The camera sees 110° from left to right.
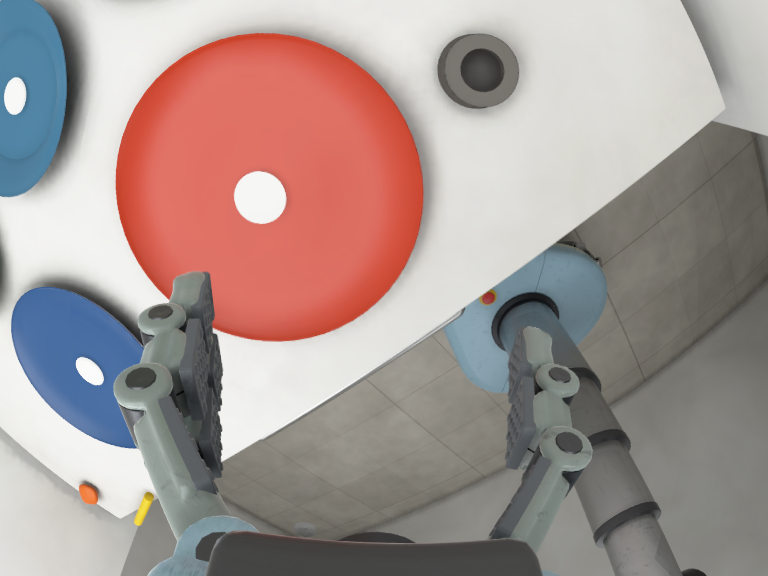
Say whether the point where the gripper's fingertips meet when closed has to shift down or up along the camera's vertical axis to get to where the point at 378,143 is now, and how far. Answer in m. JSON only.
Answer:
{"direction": "up", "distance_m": 0.155}

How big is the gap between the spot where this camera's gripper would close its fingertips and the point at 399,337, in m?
0.341

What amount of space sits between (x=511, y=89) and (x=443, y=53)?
0.232 ft

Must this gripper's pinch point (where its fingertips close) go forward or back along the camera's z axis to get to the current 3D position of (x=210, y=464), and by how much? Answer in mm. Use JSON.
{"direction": "back", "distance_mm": 43}

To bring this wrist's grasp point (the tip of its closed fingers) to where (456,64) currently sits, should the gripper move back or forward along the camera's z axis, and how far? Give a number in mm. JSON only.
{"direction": "forward", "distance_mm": 168}

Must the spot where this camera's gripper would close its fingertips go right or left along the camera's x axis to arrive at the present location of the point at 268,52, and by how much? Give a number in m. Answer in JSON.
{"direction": "left", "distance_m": 0.099}

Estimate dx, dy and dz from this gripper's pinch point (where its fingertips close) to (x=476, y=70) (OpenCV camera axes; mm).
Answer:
(95, -225, 190)

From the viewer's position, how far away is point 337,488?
5.887 feet

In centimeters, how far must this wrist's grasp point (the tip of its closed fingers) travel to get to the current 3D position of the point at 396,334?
33.8

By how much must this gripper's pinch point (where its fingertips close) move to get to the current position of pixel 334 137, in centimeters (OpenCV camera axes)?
(-4.1, -16.3, 21.9)

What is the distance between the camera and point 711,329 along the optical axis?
1416mm

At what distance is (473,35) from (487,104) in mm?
66

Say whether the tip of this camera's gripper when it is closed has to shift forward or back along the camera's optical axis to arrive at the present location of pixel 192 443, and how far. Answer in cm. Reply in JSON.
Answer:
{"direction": "back", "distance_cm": 7.8}

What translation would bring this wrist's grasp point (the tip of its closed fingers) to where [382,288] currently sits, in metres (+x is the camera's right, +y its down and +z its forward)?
(0.005, -0.018, 0.280)

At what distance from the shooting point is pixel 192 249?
1.354 feet

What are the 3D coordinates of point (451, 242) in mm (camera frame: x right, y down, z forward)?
(73, -49, 425)

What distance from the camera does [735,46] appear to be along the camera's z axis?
0.963ft

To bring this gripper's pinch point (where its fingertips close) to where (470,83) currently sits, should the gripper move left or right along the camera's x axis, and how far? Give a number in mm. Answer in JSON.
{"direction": "right", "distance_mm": 89}

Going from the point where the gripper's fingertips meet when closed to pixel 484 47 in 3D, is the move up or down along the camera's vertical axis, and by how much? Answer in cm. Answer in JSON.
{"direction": "up", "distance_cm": 23.3}

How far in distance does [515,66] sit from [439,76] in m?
0.072
